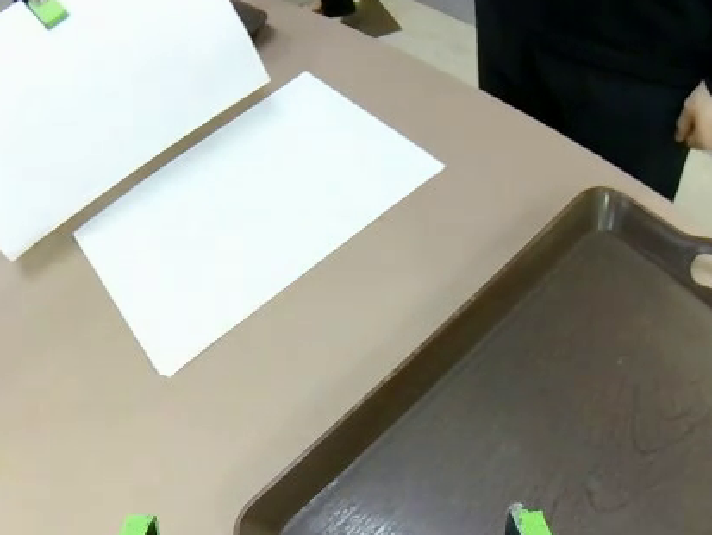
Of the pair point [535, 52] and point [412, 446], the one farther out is point [535, 52].
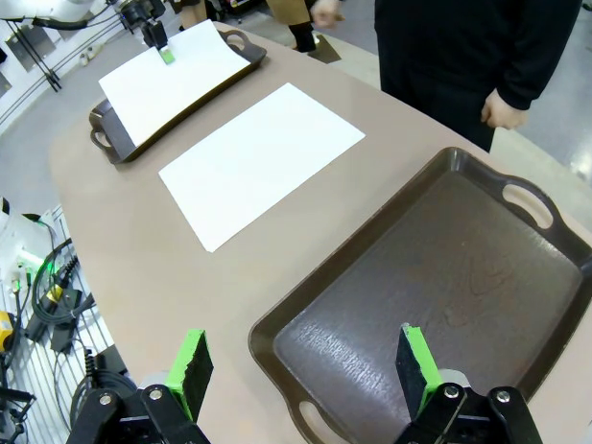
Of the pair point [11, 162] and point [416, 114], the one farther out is point [11, 162].
